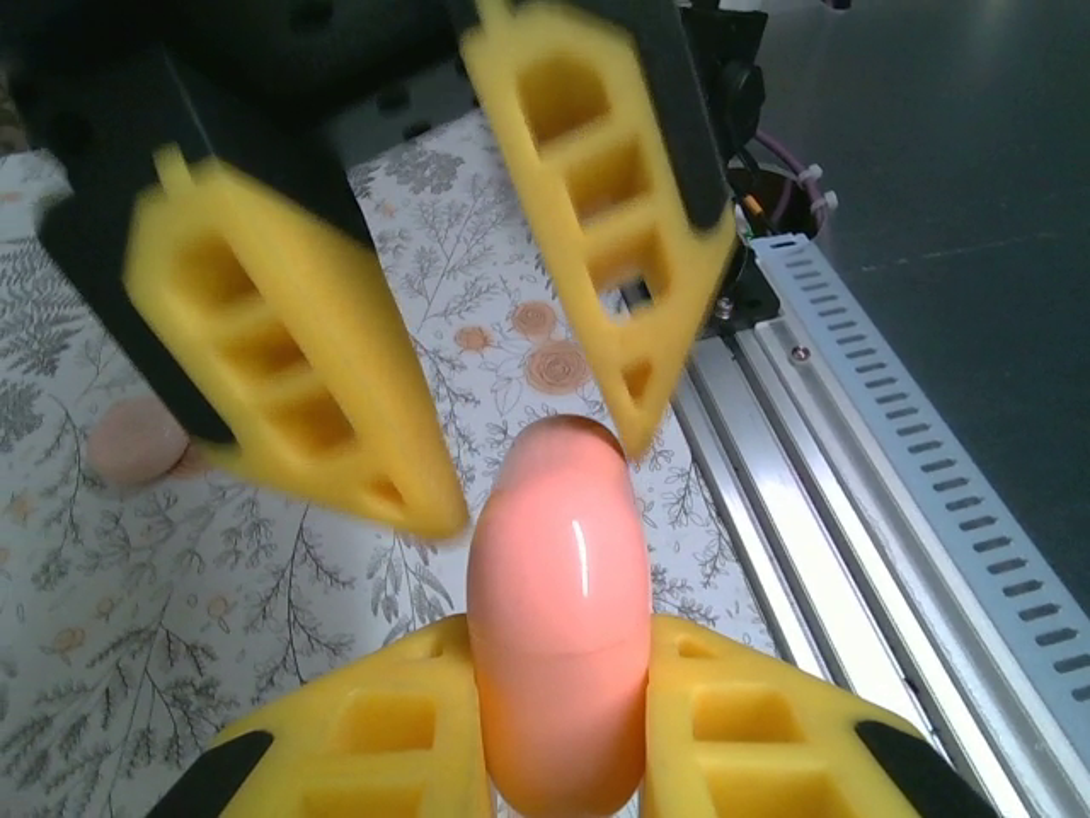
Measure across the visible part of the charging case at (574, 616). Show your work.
Real size ≈ 2.0 cm
Edge pixels: (467, 616), (651, 616)
Size in pixels = 651 − 467 = 184 px
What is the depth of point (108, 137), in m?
0.081
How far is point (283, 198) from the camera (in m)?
0.096
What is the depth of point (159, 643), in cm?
29.7
